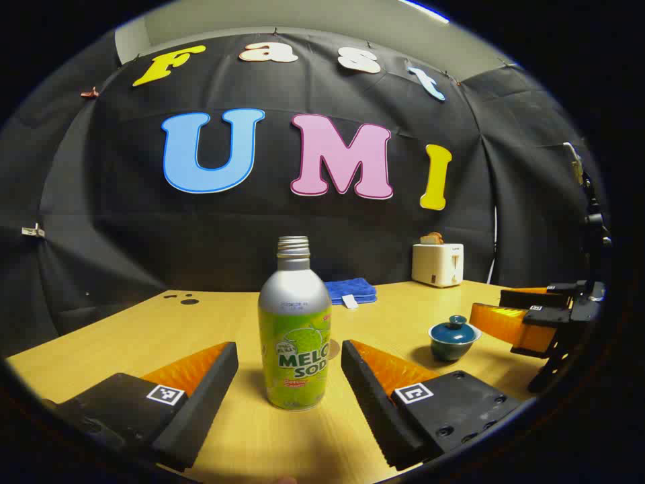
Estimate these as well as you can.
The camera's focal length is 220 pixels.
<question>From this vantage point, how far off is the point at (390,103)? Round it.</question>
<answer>64 centimeters</answer>
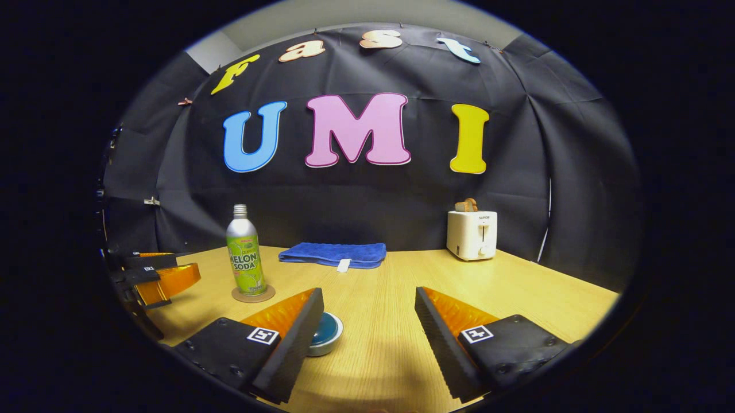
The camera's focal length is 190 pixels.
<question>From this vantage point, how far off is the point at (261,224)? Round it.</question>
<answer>71 centimeters</answer>
